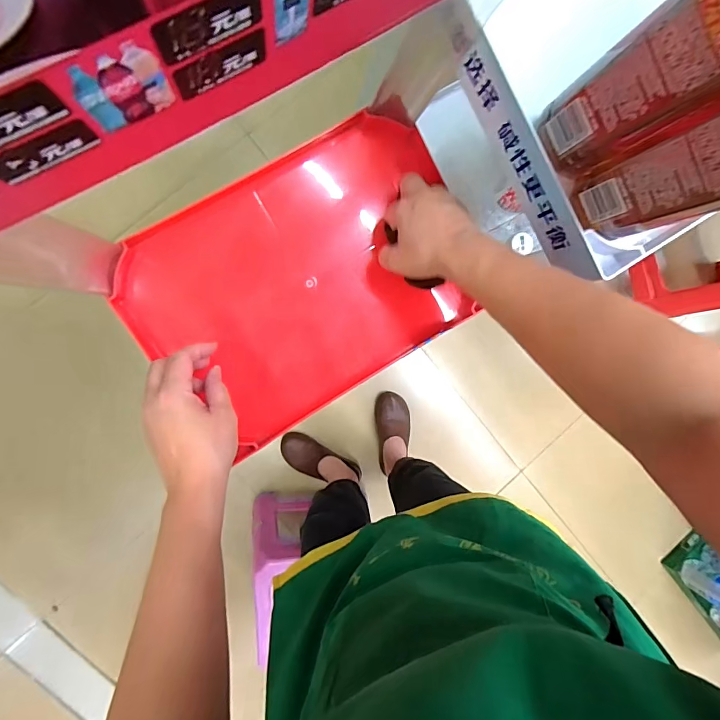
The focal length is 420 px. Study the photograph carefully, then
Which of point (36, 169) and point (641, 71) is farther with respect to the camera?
point (641, 71)

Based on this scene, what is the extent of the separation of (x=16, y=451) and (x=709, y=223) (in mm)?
2112

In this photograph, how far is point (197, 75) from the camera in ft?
0.615

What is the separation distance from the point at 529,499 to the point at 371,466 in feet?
1.534

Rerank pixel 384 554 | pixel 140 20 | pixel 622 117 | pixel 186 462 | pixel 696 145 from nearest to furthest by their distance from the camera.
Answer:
pixel 140 20, pixel 696 145, pixel 622 117, pixel 186 462, pixel 384 554

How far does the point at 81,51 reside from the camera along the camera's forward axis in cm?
14.6

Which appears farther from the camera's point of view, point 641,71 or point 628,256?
point 628,256

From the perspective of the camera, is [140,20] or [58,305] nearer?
[140,20]

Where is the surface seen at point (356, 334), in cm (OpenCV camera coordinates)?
(-0.4, -2.8, 45.6)

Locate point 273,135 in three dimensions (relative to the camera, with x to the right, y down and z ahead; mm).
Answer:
(-226, -587, 1096)

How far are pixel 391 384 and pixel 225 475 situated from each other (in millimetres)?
875

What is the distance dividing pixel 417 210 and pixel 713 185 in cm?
20.7

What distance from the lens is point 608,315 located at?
24.4 centimetres

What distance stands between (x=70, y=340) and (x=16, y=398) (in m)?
0.204

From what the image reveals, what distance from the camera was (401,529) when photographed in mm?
527

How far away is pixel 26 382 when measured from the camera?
115.9 centimetres

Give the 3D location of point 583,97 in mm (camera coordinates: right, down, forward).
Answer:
(145, -170, 272)

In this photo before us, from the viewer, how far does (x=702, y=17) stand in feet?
0.646

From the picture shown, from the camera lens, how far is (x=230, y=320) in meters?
0.444

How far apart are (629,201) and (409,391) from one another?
92.2cm

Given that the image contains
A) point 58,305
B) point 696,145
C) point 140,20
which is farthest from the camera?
point 58,305

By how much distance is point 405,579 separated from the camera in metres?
0.393

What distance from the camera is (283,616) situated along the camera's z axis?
534 mm
